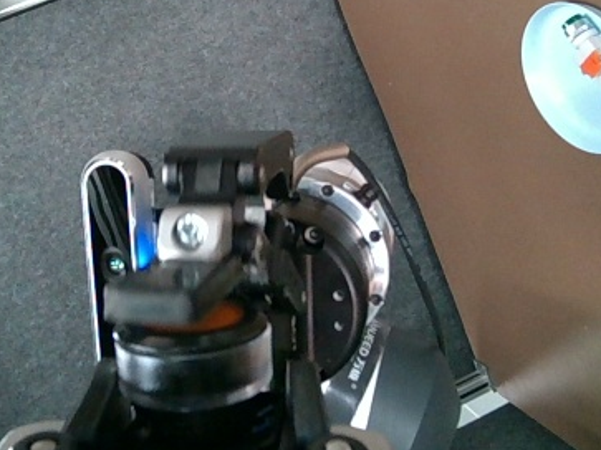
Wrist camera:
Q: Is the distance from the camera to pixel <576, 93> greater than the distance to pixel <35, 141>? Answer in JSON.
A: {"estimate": false}
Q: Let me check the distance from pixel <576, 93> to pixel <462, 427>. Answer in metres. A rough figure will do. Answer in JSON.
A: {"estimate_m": 1.0}
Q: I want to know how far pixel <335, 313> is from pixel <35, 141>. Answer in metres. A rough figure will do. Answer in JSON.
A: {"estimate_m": 1.1}
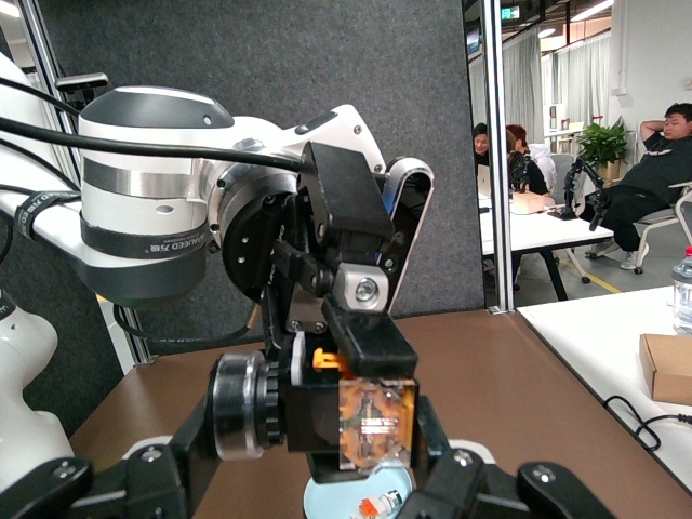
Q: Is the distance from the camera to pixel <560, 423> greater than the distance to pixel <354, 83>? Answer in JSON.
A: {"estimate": false}
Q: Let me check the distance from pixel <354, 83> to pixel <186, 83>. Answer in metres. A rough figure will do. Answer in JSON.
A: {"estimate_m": 0.5}
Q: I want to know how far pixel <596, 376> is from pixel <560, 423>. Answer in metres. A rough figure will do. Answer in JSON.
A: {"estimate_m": 0.2}
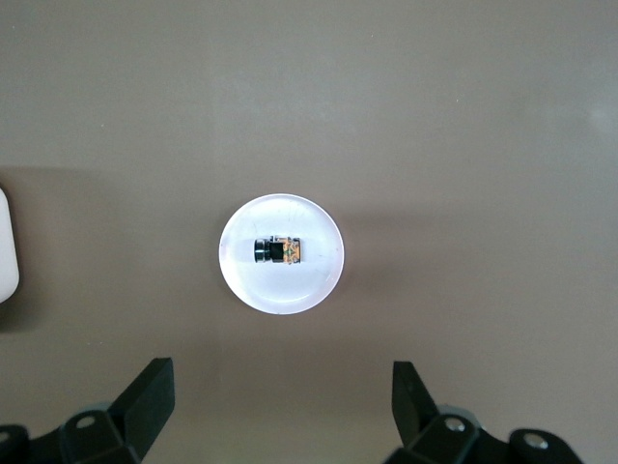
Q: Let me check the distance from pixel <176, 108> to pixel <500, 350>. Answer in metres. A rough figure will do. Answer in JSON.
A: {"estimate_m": 0.6}
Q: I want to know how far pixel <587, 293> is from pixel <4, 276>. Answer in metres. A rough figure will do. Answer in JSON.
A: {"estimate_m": 0.9}
